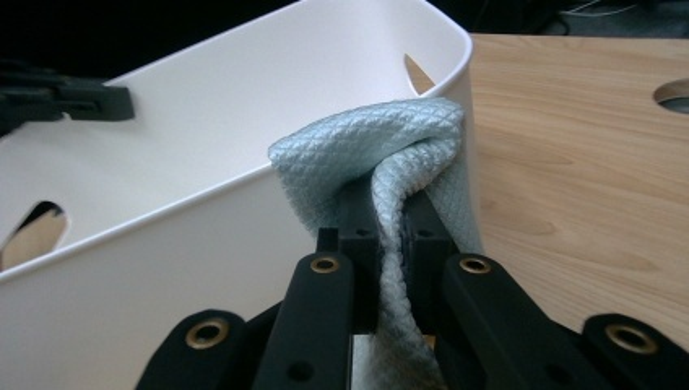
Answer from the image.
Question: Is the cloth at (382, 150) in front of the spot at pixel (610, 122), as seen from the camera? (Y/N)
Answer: Y.

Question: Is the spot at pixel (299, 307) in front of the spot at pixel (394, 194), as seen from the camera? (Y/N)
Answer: Y.

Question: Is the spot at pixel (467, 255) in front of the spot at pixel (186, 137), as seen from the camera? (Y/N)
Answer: Y.

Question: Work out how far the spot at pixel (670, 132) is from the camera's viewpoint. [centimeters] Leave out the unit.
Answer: 24.6

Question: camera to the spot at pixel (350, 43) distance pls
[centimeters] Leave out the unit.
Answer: 24.4

